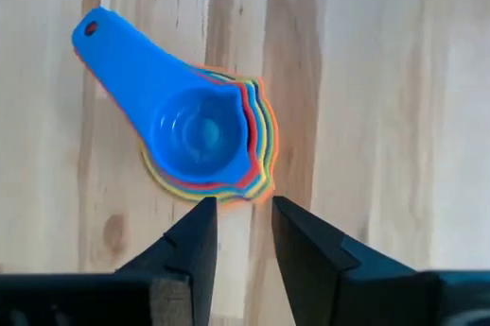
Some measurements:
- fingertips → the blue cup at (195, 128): 8.5 centimeters
